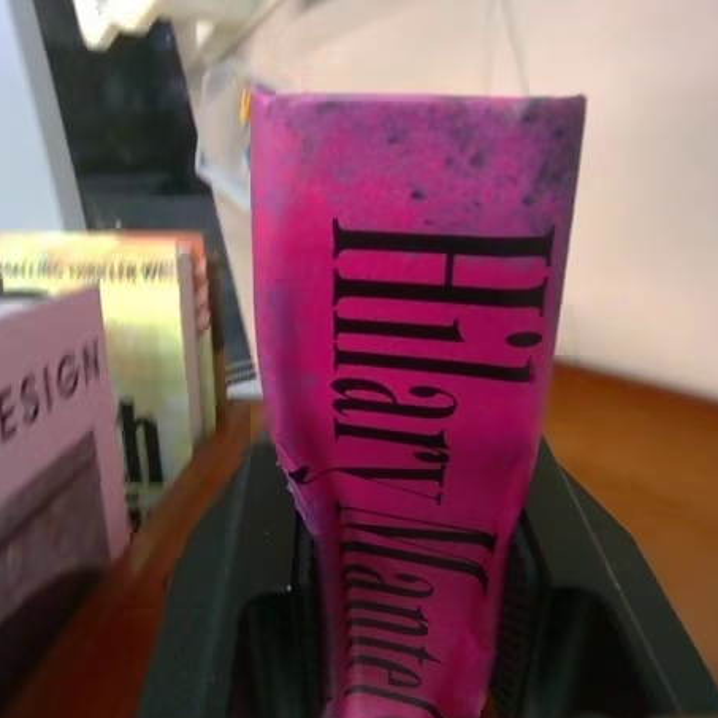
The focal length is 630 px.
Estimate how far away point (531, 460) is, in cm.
6.3
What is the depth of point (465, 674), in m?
0.076
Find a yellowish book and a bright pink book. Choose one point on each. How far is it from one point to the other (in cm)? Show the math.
Yellowish book: at (179, 360), depth ≈ 23.7 cm
Bright pink book: at (412, 217), depth ≈ 5.5 cm
Offset across the image ≈ 6.3 cm
Depth offset = 23.7 - 5.5 = 18.2 cm
Straight-line distance = sqrt(offset across the image^2 + depth offset^2) = sqrt(6.3^2 + 18.2^2) = 19.3 cm
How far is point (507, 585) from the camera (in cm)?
6.9
